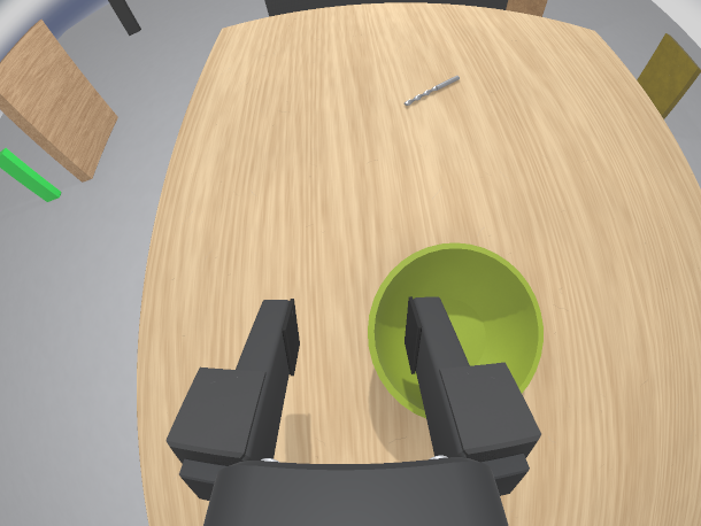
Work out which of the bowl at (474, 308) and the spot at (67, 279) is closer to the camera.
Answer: The bowl at (474, 308)
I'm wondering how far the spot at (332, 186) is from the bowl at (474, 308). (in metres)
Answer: ~0.117 m
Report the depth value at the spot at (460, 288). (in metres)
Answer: ~0.169 m
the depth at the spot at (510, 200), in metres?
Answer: ~0.195 m
